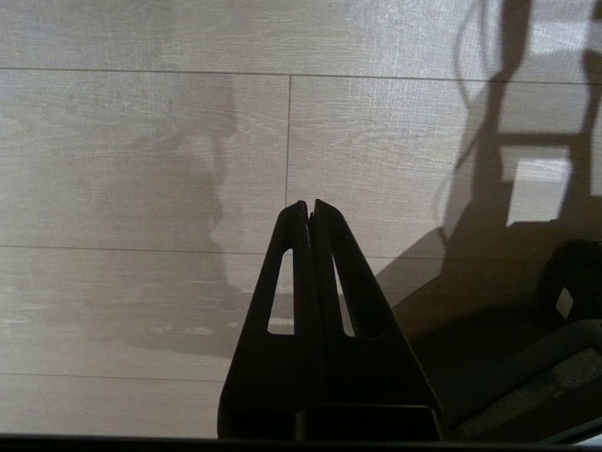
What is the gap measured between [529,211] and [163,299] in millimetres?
430

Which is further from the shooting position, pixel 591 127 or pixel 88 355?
pixel 88 355

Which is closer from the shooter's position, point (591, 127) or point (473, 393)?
point (473, 393)

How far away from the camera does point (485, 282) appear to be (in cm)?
49.4

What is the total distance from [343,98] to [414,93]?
68 millimetres

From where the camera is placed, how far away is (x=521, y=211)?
46.0 cm

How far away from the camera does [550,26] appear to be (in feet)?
1.27

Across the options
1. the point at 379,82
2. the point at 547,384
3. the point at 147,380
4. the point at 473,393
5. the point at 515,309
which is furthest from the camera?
the point at 147,380

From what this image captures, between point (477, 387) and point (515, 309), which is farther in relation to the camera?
point (515, 309)

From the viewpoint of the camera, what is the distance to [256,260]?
474 millimetres

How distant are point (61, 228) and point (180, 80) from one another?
221 millimetres

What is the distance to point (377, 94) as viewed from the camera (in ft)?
1.33

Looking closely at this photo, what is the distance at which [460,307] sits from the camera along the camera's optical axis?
506 mm

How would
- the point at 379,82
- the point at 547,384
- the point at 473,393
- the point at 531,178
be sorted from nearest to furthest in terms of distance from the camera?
the point at 547,384 → the point at 473,393 → the point at 379,82 → the point at 531,178

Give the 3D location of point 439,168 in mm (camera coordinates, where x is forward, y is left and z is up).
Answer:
(437, -144, 60)

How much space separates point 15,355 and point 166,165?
1.164ft

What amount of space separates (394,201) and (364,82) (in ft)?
0.42

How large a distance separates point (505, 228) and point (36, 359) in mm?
613

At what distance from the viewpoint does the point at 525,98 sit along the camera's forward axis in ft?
1.35

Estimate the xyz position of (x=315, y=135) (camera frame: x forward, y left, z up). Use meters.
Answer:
(0.418, -0.015, 0.092)

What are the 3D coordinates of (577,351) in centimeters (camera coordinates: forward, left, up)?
(30.2, -19.6, -8.9)

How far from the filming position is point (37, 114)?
39.8cm

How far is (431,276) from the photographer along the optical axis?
0.49 metres
